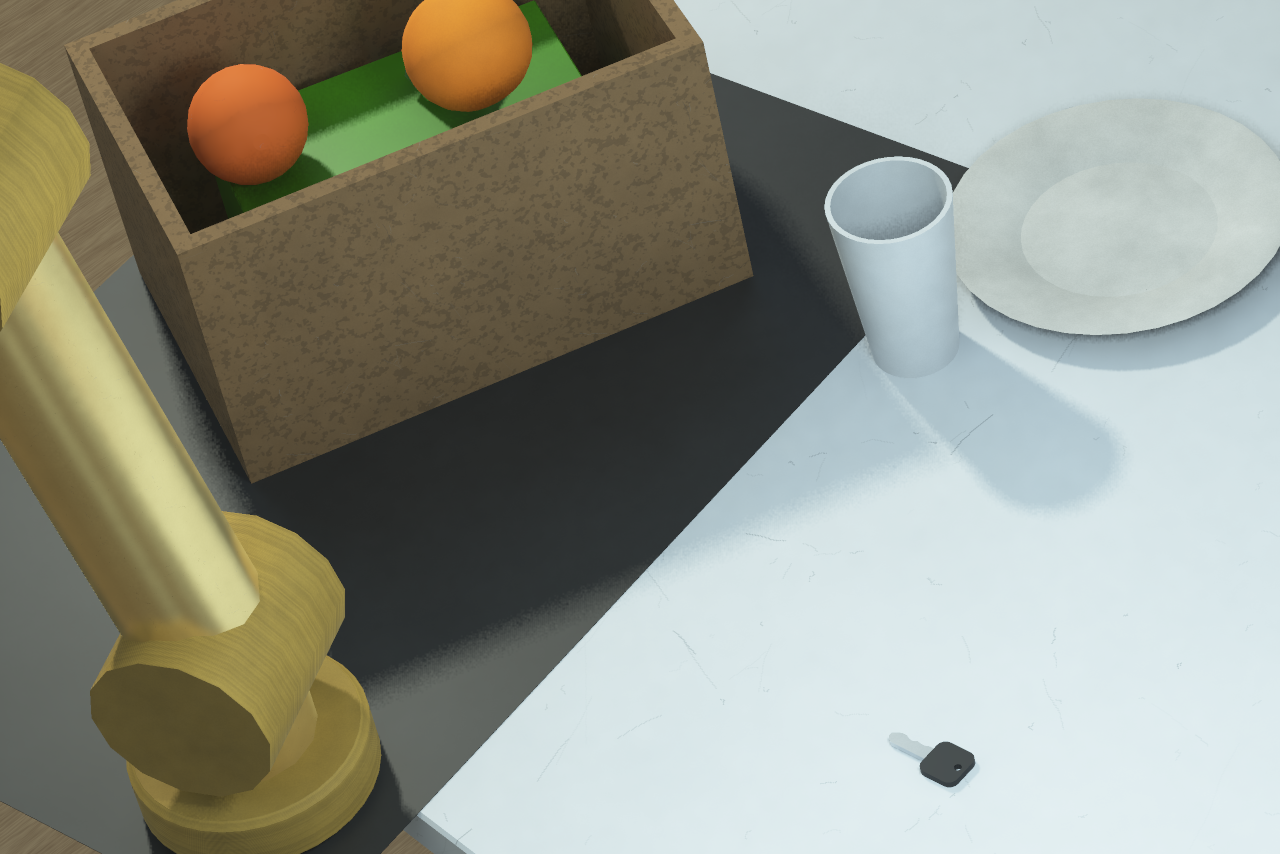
| camera depth of the plate @ (1117,216) | 9 ft. |
| depth to the cup @ (899,260) | 8 ft. |
| the key @ (937,759) distance from lens | 8 ft. |
| the point at (1159,312) compared to the point at (50,15), nearer | The point at (1159,312). |
| camera depth of the point at (301,46) | 9 ft. |
| camera range to the point at (244,525) | 8 ft. |
